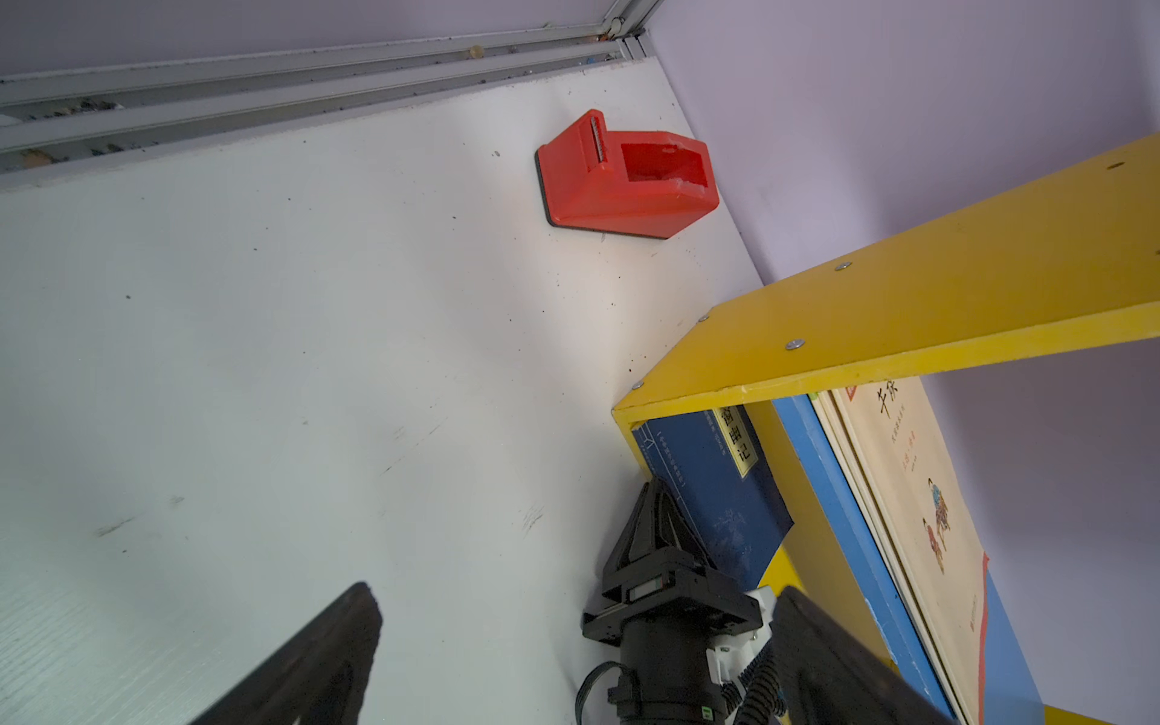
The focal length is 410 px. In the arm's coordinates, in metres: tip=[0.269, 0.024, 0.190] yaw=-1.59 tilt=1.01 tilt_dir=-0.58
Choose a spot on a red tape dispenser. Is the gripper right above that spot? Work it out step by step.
Red tape dispenser: at (626, 182)
Spot straight below the gripper: (373, 555)
Gap right in the image ~ 0.119 m
Gap up in the image ~ 0.240 m
Image right, in the arm's axes = (cos(yaw), sin(yaw)) = (cos(-1.59), sin(-1.59)) = (-0.019, -1.000)
Image up, in the arm's axes = (-sin(yaw), cos(yaw)) = (1.000, -0.019)
Move = gap right * image right + gap up * image up = 0.119 * (-0.019, -1.000) + 0.240 * (1.000, -0.019) = (0.238, -0.124) m
New position = tip + move = (0.269, 0.024) + (0.238, -0.124) = (0.507, -0.100) m
Length of the move = sqrt(0.238**2 + (-0.124)**2) = 0.268 m
Lined up (within 0.02 m)? 0.268 >= 0.02, so no
